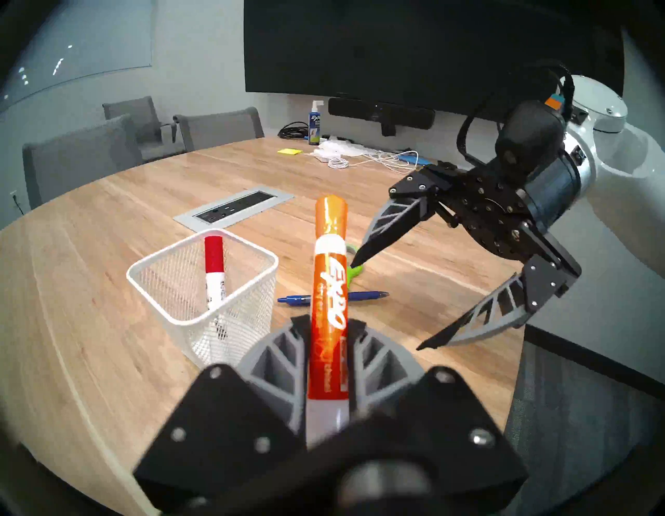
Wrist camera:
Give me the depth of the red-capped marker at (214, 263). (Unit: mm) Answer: about 232 mm
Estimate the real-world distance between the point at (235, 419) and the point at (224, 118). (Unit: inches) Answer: about 51.7 in
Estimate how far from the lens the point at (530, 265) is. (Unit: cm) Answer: about 14.0 cm
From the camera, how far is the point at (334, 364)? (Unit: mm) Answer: about 102 mm
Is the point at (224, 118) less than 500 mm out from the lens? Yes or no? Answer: no
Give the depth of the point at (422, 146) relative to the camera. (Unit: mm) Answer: about 1068 mm
